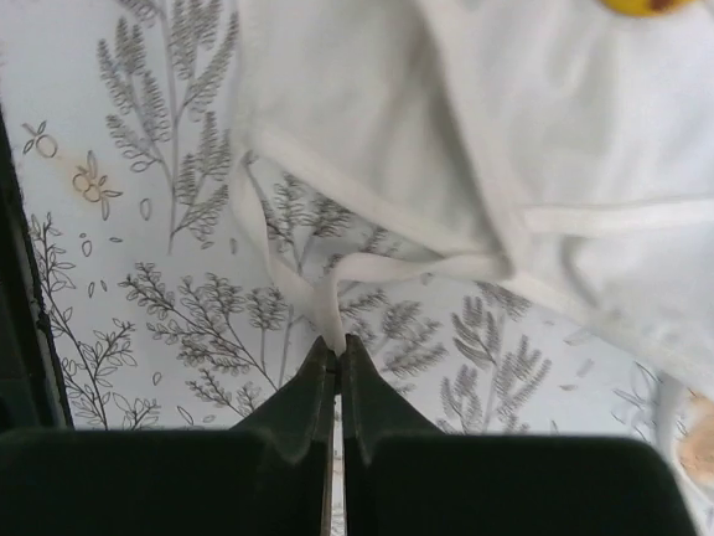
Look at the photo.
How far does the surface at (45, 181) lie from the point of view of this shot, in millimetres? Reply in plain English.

Measured from the camera, the surface at (45, 181) is 137 millimetres away.

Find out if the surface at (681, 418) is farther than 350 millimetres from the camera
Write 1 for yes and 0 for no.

0

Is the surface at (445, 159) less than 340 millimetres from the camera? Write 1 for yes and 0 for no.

1

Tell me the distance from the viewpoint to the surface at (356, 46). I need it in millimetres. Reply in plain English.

The surface at (356, 46) is at a depth of 126 millimetres.

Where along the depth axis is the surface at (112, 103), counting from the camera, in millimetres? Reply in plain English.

The camera sees the surface at (112, 103) at a depth of 130 millimetres.

